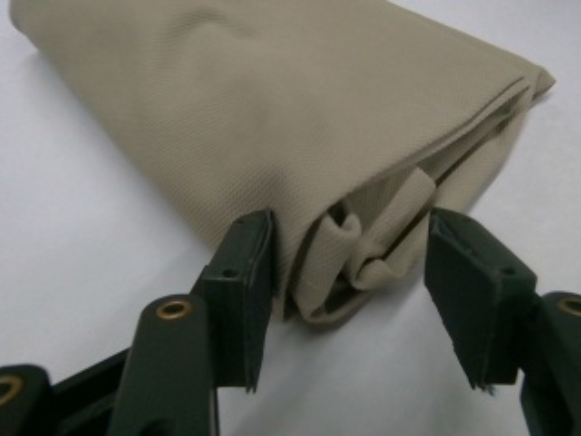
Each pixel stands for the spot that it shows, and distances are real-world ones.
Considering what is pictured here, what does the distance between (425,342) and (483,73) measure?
84 millimetres

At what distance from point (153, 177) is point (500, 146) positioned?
0.119 m

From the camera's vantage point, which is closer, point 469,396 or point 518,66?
point 469,396

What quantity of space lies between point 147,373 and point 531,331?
0.203ft

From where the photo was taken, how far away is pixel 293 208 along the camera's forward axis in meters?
0.088

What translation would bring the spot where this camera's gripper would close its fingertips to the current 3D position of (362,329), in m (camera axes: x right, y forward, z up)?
(0.006, 0.002, -0.025)

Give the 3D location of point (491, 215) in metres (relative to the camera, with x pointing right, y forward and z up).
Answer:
(0.068, 0.129, 0.001)

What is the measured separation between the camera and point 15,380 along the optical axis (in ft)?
0.182

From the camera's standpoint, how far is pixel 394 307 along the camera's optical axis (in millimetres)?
118

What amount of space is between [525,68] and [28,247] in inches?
7.29

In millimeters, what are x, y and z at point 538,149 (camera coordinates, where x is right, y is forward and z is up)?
(96, 147, 26)

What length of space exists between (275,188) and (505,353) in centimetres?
5.8

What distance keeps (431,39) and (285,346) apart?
114mm

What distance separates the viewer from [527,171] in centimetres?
14.2

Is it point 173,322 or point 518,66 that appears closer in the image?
point 173,322

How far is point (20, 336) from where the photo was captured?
0.394 ft

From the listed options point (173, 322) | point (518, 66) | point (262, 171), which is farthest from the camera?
point (518, 66)

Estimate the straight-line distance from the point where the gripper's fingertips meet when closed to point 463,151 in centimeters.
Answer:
4.9

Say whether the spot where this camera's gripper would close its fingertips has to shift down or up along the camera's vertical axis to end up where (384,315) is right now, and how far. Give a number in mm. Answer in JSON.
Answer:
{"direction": "down", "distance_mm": 22}

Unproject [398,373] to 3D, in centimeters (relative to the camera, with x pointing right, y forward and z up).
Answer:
(3.0, 10.8, -4.3)

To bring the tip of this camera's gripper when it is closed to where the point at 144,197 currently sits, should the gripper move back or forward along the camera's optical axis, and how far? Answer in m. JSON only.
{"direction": "forward", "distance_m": 0.032}

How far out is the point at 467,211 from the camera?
125mm

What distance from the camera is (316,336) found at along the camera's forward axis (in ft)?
0.376

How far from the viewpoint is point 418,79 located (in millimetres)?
116

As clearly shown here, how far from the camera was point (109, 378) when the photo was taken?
6.3 centimetres

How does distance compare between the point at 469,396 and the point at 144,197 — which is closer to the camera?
the point at 469,396

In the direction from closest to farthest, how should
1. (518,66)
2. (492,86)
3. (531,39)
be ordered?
(492,86), (518,66), (531,39)
